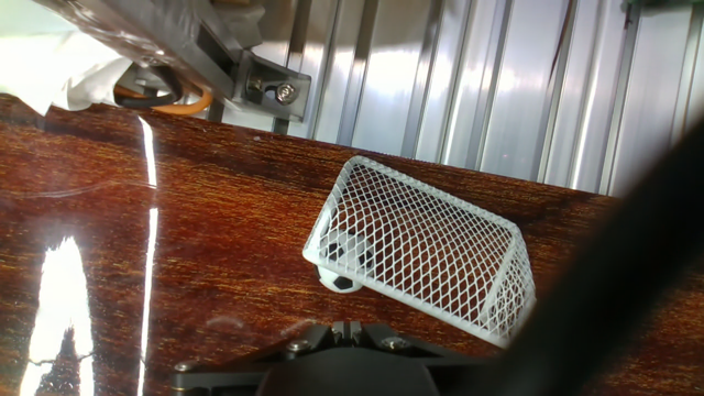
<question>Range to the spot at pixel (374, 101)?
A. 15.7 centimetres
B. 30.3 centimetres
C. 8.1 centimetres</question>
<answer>B</answer>
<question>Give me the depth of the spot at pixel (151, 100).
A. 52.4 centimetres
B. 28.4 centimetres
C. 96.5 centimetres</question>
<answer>B</answer>
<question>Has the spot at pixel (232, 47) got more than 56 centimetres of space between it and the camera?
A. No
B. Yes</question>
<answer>A</answer>
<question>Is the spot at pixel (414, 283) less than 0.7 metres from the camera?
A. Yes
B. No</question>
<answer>A</answer>
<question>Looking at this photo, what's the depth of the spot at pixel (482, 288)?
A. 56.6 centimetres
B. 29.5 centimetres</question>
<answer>B</answer>
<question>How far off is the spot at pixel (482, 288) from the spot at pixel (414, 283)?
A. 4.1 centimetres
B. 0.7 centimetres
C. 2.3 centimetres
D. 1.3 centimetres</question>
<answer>A</answer>
